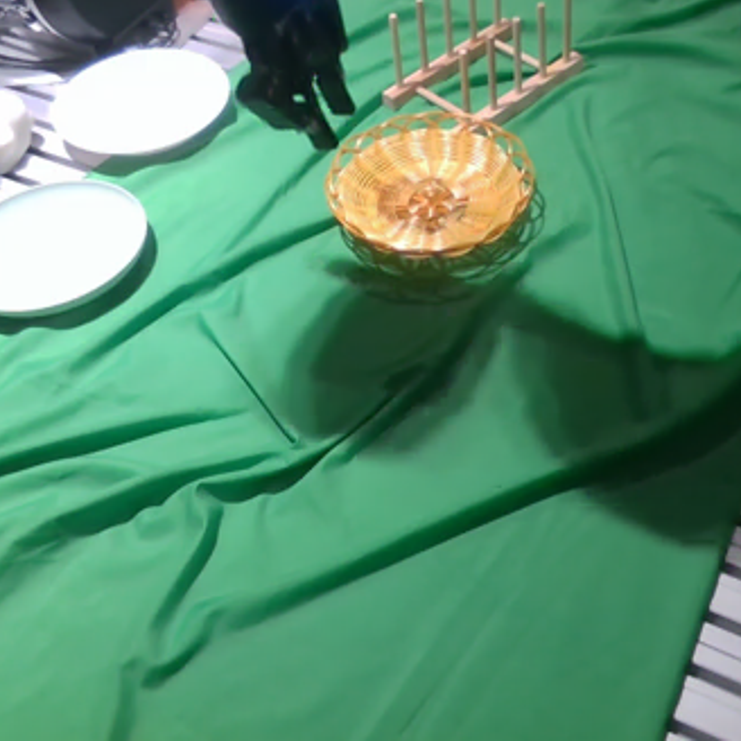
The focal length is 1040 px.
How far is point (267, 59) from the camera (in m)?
0.747
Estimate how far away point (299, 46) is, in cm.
76.2
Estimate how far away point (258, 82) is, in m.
0.739
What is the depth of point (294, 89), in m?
0.784
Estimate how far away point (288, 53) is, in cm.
76.4
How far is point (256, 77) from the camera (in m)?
0.742
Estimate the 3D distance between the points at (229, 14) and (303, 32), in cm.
6.9
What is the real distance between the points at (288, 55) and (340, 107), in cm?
9.9
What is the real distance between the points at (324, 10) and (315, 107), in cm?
8.2
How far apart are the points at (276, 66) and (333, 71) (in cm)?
7.7
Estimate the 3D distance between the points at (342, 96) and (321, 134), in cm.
4.8
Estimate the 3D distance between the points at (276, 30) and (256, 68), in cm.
3.3
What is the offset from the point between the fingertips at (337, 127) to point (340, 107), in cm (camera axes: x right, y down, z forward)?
0.1, -1.9, 0.9
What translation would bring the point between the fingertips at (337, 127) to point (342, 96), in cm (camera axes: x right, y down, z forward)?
0.4, -2.5, -0.3
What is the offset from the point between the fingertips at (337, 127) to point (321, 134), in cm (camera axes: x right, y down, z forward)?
-0.9, 1.1, -3.1
